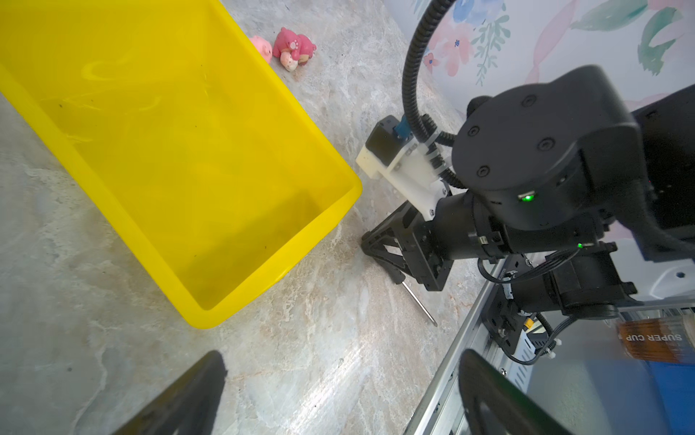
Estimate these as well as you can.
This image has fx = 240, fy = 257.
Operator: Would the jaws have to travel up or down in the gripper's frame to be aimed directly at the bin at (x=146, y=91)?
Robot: up
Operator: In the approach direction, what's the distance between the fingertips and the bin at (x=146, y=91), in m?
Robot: 0.217
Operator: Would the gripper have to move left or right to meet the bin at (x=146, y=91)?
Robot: left
